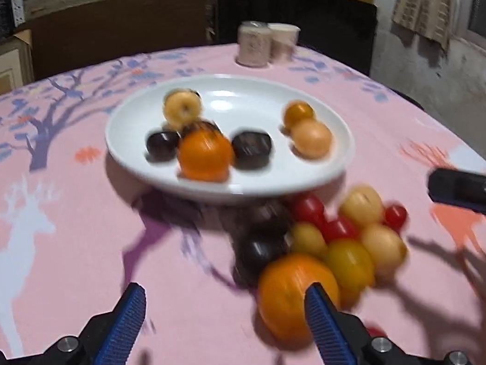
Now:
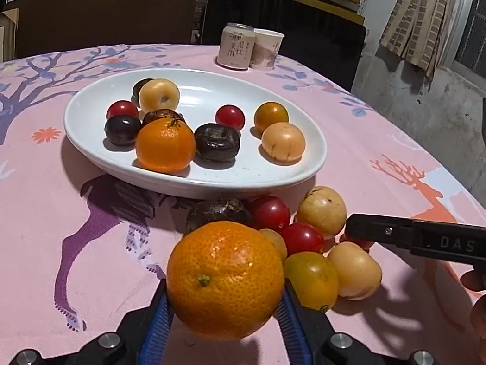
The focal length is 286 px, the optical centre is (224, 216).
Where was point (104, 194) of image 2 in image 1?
[154, 206]
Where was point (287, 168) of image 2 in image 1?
[320, 165]
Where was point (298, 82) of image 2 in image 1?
[319, 73]
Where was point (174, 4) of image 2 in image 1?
[184, 6]
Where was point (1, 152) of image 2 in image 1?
[46, 175]
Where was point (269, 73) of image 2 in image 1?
[290, 67]
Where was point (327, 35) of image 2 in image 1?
[339, 18]
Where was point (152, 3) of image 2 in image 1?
[163, 8]
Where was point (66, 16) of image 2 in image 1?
[79, 31]
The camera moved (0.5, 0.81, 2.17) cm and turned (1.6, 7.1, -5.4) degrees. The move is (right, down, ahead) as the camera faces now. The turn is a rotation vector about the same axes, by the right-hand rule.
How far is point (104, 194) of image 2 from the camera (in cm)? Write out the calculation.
In image 1: (154, 206)
Lens distortion: too large to triangulate
Depth by eye ≈ 20.2 cm
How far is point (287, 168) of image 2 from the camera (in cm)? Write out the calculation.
In image 1: (320, 165)
Lens distortion: too large to triangulate
Depth by eye ≈ 25.8 cm
